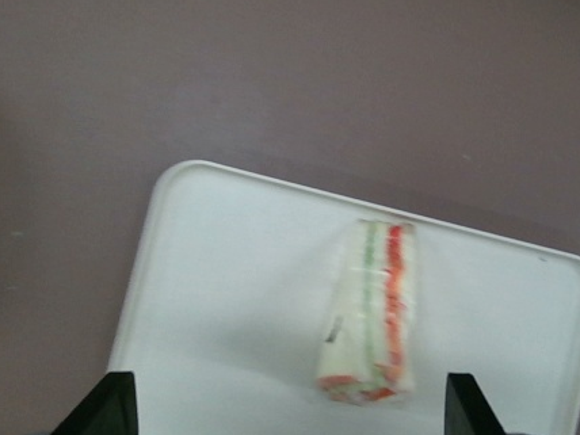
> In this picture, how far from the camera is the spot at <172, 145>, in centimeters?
43.4 cm
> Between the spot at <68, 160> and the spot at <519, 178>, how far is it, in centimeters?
37.1 cm
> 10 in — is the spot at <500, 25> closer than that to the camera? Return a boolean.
false
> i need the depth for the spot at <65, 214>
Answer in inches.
17.0 in
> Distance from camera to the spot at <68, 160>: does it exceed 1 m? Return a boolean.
false
